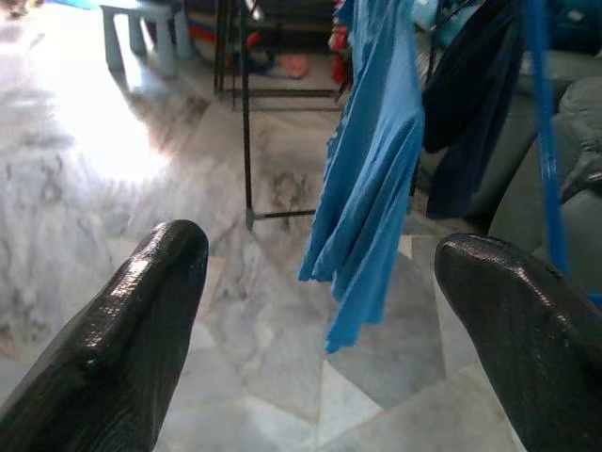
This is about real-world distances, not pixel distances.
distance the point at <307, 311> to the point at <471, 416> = 0.461 m
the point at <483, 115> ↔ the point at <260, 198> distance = 0.842 m
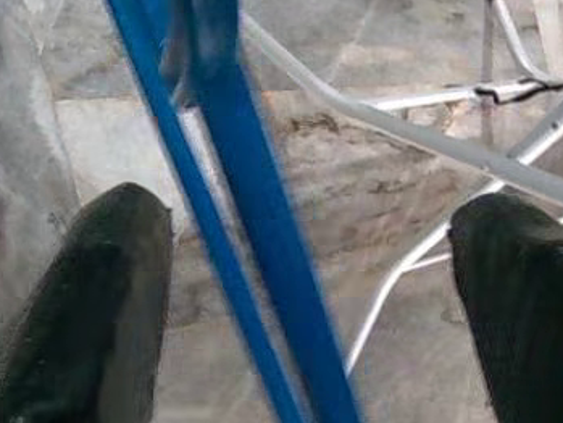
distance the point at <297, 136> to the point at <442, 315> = 0.380 m
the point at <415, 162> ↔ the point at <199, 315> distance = 0.439 m
